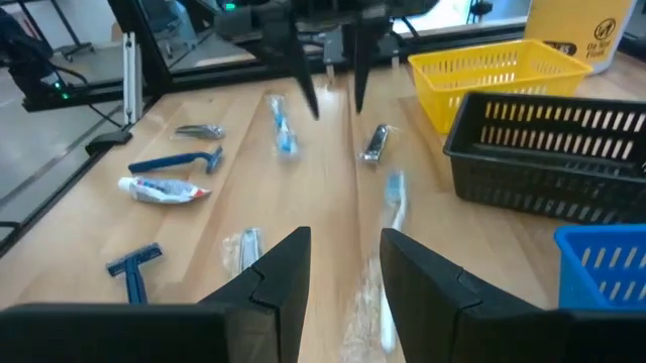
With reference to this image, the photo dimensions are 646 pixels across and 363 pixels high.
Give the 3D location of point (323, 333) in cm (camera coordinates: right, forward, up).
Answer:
(0.2, 20.3, -9.3)

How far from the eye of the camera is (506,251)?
231mm

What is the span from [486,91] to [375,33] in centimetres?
12.7

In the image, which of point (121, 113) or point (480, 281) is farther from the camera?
point (121, 113)

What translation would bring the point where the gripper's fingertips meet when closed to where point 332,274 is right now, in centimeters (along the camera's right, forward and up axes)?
(-0.1, 12.7, -4.7)

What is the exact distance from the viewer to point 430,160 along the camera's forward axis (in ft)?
1.063

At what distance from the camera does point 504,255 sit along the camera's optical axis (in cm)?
22.8

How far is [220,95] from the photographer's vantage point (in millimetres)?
546

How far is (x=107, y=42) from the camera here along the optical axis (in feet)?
12.738

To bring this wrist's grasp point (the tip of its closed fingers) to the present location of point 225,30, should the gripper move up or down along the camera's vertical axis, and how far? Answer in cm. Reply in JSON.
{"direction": "up", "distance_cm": 14.0}

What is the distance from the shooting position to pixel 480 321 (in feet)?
0.175

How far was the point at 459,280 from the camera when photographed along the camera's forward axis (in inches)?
2.72

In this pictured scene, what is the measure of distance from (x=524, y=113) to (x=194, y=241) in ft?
1.057

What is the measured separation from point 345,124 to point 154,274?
0.862 ft

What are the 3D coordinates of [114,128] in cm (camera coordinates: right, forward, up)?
(-33.1, 52.4, 8.9)

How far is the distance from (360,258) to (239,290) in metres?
0.190

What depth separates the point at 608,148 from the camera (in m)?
0.284

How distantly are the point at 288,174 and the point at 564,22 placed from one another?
0.381 metres

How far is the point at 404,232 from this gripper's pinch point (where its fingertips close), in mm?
160

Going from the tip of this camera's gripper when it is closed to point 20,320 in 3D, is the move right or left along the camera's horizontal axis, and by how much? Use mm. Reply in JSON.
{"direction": "left", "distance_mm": 41}

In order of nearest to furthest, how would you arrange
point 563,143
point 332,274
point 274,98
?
point 332,274
point 563,143
point 274,98

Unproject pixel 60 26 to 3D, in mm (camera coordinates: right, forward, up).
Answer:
(-2921, 3648, 1769)

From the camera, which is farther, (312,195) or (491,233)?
(312,195)

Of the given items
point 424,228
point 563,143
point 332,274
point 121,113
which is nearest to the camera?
point 332,274

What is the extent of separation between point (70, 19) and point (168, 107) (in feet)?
14.706

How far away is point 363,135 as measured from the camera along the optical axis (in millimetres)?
379

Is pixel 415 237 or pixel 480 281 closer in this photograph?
pixel 480 281
